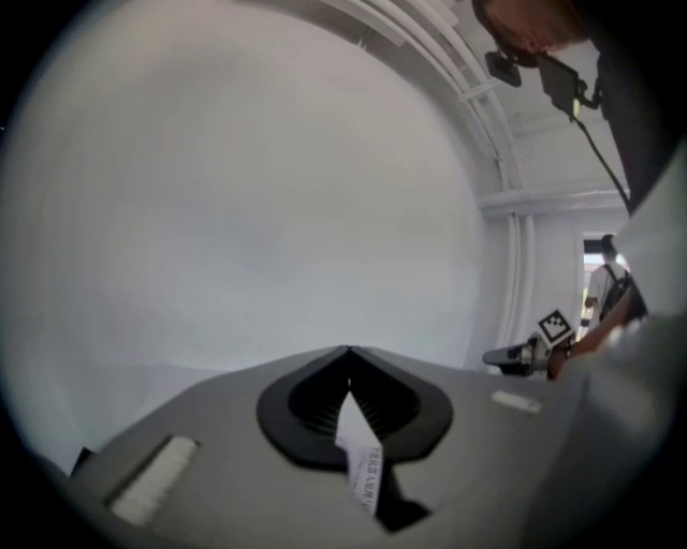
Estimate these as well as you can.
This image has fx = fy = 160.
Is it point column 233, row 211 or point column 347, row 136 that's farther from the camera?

Point column 347, row 136

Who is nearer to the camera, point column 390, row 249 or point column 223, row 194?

Point column 223, row 194

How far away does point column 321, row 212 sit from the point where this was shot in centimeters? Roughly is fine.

Around 43 cm

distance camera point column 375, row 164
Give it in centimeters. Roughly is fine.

Around 52 cm

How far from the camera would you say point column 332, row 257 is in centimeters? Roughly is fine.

Around 46 cm

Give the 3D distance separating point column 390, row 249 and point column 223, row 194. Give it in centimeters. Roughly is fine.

Around 54 cm

